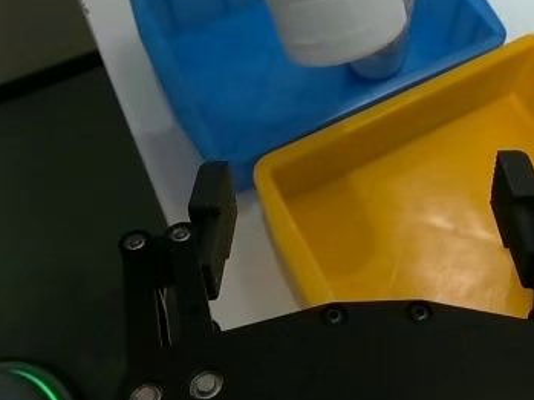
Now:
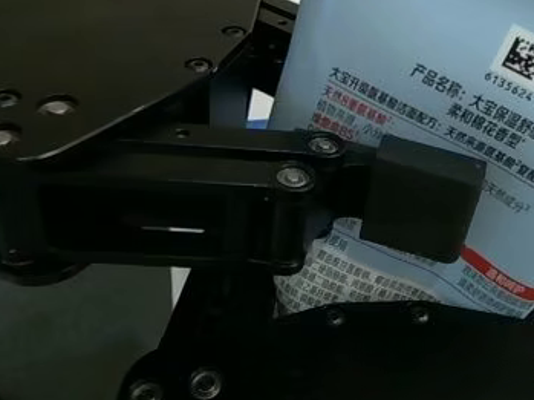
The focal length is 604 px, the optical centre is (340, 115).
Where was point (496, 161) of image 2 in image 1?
out of view
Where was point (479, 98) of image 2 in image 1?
out of view
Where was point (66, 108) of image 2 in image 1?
out of view
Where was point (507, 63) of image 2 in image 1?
out of view
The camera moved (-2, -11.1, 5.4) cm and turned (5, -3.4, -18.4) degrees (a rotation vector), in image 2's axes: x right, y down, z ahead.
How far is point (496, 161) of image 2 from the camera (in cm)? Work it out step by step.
In image 1: out of view, so can't triangulate
Depth by eye ≈ 10.4 cm
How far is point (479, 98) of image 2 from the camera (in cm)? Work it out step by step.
In image 1: out of view, so can't triangulate
Depth by eye ≈ 10.0 cm
